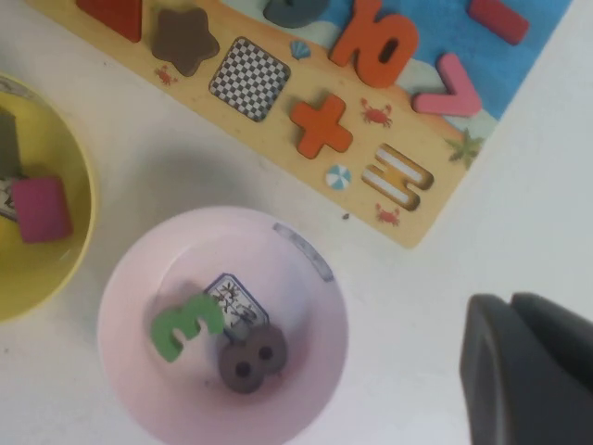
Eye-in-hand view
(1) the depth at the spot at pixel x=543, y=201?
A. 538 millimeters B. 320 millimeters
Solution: B. 320 millimeters
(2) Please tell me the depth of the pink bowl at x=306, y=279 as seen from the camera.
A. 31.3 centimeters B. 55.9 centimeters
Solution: A. 31.3 centimeters
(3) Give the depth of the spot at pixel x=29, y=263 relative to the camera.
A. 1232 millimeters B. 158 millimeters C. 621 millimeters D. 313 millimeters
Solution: D. 313 millimeters
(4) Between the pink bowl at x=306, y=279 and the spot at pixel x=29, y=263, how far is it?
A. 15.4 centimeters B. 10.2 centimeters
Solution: A. 15.4 centimeters
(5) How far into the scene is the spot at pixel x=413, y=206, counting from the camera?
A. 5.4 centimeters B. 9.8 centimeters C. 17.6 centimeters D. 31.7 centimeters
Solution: D. 31.7 centimeters
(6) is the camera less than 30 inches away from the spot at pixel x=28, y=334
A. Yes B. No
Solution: A. Yes
